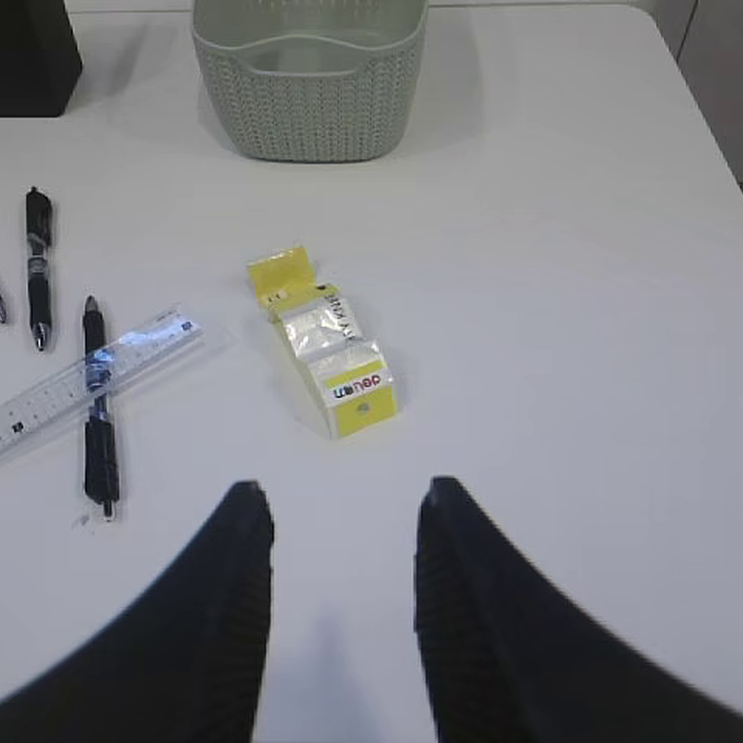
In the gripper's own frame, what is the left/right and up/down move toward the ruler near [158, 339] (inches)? left by 4, down by 4
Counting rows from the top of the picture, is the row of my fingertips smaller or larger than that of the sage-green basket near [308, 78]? larger
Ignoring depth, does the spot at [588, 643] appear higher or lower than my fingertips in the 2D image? lower
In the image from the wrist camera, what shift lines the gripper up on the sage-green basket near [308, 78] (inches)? left by 0, up by 1
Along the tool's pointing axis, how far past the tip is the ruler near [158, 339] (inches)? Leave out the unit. 11
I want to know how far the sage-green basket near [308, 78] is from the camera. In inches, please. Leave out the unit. 19
